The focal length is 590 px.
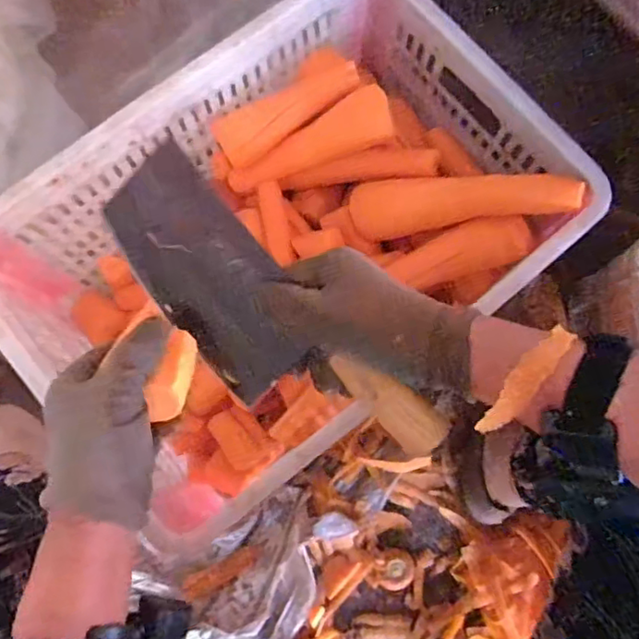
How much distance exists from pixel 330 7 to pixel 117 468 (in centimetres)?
49.7

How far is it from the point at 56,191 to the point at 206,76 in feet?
0.588

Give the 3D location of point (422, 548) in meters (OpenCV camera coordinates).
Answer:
(0.129, 0.288, 0.735)

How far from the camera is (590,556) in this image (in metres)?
0.375

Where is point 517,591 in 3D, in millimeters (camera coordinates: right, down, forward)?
(226, 310, 667)

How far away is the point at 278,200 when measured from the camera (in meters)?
0.654

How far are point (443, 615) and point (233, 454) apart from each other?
34.2cm

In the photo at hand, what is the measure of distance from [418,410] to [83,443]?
20.0 cm

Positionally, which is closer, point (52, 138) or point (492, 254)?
point (492, 254)

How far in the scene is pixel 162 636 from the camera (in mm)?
366

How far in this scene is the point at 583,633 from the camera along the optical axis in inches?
14.71

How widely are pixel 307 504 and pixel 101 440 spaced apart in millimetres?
423

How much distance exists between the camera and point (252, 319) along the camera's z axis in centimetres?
39.2

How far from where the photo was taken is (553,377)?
0.987ft

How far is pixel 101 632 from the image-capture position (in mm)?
319

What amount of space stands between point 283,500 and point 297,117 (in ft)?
1.469

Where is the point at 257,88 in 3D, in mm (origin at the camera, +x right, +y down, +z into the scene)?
(-67, -248, 629)

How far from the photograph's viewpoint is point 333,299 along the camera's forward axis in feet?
1.141

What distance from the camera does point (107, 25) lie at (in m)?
0.869

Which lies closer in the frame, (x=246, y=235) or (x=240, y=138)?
(x=246, y=235)

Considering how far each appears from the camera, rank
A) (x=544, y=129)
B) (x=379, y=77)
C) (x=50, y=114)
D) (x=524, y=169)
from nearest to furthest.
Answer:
(x=544, y=129), (x=524, y=169), (x=379, y=77), (x=50, y=114)

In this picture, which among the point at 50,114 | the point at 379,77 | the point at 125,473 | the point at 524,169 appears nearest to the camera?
the point at 125,473

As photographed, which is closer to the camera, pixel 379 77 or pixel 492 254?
pixel 492 254
